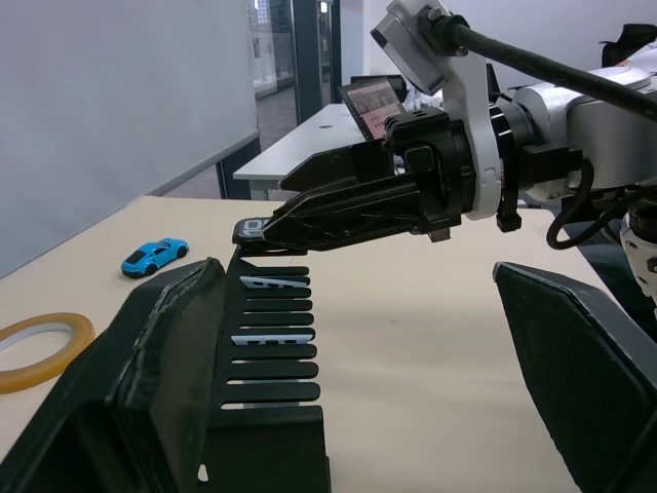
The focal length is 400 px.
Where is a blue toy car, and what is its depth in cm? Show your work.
Location: (149, 257)
Opposite edges: (123, 273), (181, 240)
Size in the image = √((181 − 123)² + (273 − 240)²) = 67 px
Physical size ≈ 9.7 cm
Distance = focal length × physical size / size in the image = 400 × 9.7 / 67 = 57.9 cm
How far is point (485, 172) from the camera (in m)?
0.18
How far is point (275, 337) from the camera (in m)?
0.16
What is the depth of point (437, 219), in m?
0.19
